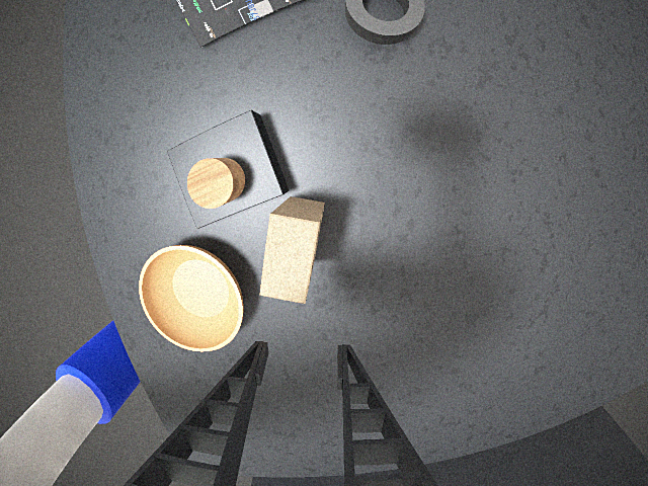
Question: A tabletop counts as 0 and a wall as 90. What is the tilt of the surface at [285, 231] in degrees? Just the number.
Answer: 0

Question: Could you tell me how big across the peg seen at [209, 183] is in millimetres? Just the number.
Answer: 29

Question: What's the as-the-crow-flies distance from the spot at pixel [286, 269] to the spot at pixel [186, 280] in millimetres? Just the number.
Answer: 124

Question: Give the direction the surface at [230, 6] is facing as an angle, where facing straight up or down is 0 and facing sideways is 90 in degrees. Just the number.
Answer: 25

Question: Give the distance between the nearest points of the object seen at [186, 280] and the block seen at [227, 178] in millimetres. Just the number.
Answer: 13

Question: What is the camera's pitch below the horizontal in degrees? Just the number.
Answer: 75

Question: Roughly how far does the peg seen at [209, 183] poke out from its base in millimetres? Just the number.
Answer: 25

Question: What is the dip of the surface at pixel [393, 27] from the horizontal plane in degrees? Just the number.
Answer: 0

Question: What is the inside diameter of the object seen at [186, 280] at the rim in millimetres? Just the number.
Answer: 82

